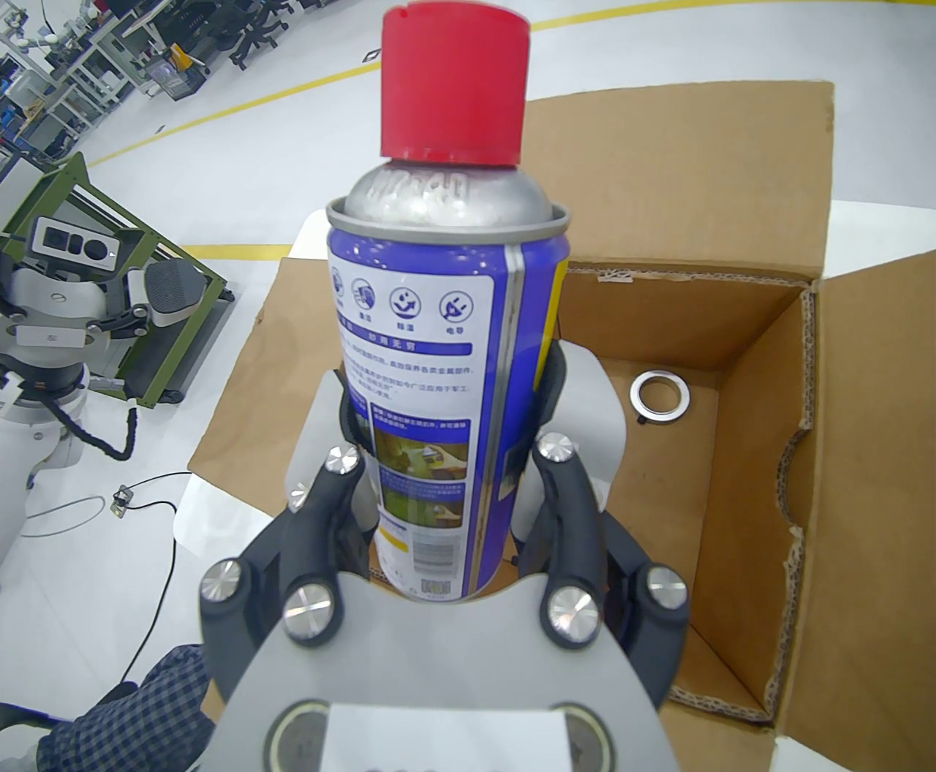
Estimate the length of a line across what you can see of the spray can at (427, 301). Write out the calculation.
Real size ≈ 5.3 cm
Edge pixels: (335, 301), (557, 301)
Size in pixels = 557 - 335 = 222 px
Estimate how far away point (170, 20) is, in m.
2.946
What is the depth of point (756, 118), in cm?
19.0
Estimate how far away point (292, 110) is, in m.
2.327
